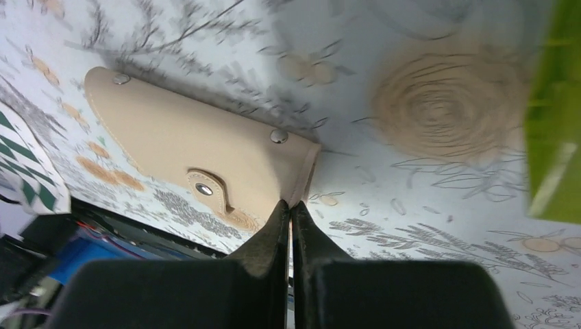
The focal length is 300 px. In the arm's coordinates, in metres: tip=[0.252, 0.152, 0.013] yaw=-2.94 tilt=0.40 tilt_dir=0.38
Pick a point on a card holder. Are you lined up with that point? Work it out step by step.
Card holder: pixel (199, 147)
Spot straight below the gripper: (299, 188)
Offset right in the image: about -0.040 m
Offset up in the image: about 0.034 m
Image right, in the arm's axes = (cos(yaw), sin(yaw)) = (cos(-2.94), sin(-2.94)) = (-0.980, -0.200)
Image up, in the arm's axes = (-sin(yaw), cos(yaw)) = (0.200, -0.980)
Move = offset right * image right + offset up * image up = -0.040 * (-0.980, -0.200) + 0.034 * (0.200, -0.980) = (0.046, -0.025) m
Target = tip + move = (0.252, 0.152) + (0.046, -0.025) = (0.298, 0.127) m
Distance to move = sqrt(0.046^2 + (-0.025)^2) = 0.052 m
Lined up (within 0.02 m)? 0.052 >= 0.02, so no
